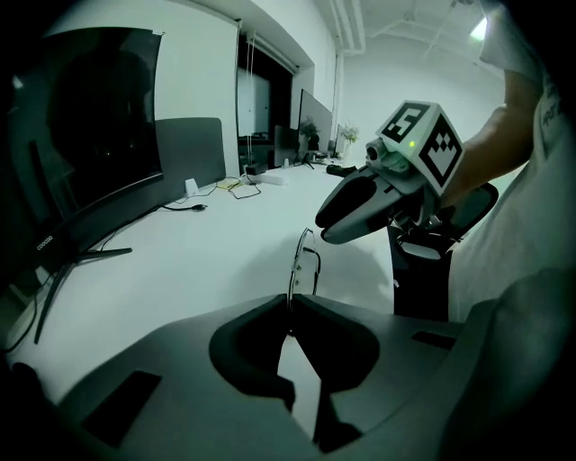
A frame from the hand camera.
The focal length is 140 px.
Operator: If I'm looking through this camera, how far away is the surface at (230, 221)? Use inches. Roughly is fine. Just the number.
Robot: 12
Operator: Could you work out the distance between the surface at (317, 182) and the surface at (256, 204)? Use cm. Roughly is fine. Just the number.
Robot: 35
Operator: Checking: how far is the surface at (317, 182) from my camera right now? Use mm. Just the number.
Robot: 604
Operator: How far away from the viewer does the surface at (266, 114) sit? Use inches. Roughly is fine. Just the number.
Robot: 43
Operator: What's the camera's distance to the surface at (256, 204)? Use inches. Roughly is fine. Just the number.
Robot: 15
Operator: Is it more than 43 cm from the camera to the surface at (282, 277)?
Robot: no
